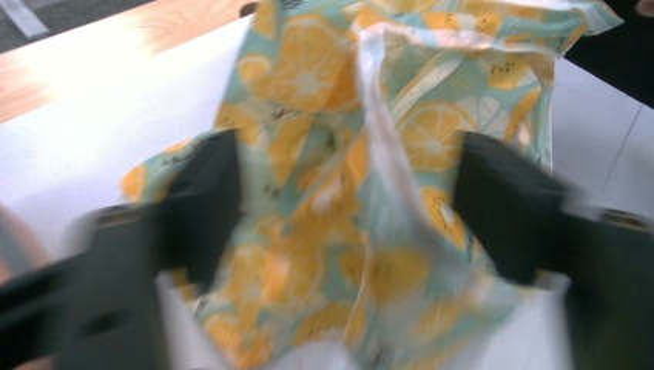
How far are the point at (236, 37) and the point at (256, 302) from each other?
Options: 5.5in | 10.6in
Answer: 10.6in
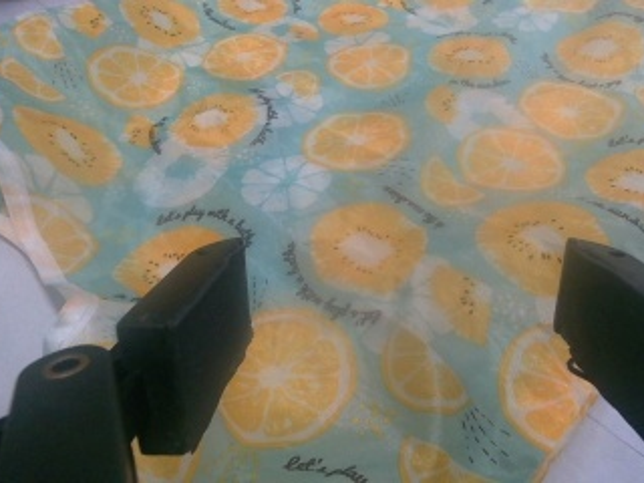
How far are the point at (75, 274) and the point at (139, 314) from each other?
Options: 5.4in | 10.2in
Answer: 5.4in
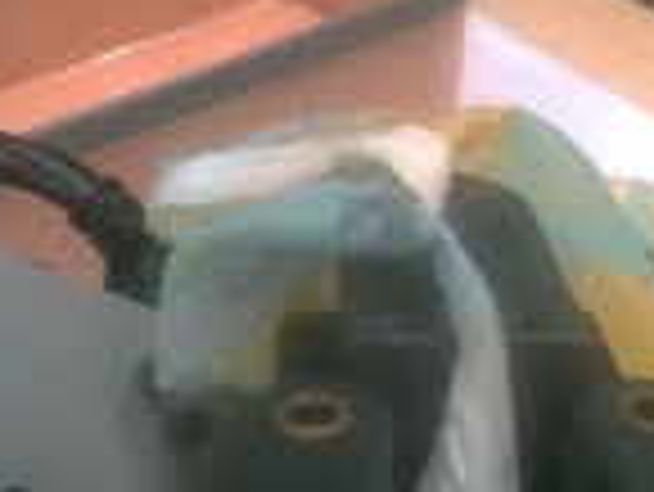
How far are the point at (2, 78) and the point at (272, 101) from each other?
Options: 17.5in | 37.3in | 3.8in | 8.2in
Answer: 8.2in
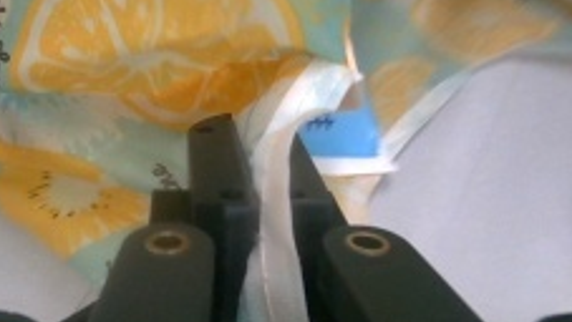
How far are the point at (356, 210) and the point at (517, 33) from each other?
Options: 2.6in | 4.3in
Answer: 4.3in
